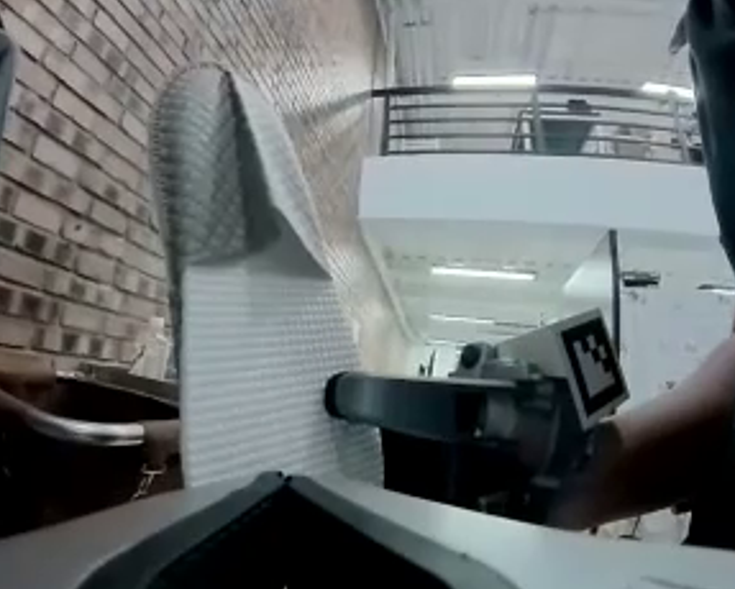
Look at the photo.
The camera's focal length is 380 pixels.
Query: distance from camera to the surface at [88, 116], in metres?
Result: 0.656 metres.
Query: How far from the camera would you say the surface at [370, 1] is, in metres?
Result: I'd say 3.553 metres.
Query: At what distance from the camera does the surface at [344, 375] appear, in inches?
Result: Estimated at 8.0 inches.
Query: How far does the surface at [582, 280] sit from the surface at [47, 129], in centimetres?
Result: Close to 225.4 centimetres.
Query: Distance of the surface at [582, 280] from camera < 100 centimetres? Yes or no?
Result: No.
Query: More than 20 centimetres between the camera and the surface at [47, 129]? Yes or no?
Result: Yes.
